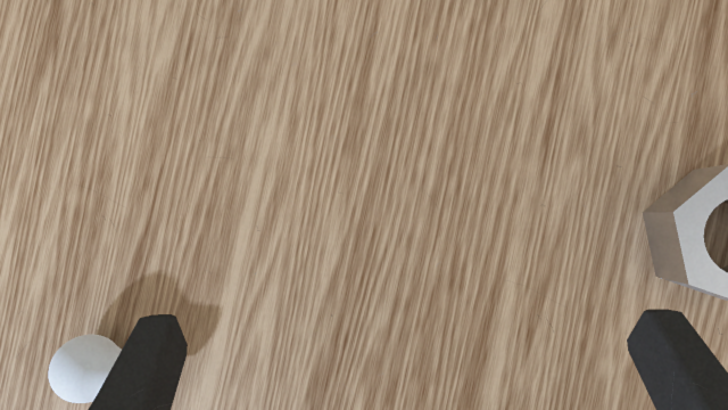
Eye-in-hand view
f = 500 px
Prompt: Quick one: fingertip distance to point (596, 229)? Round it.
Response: around 4 inches

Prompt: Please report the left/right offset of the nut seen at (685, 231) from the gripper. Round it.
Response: 3 inches to the right

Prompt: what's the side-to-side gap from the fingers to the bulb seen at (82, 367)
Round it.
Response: 4 inches to the left

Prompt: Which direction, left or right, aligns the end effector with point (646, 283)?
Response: right

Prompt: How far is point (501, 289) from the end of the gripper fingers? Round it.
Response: around 3 inches

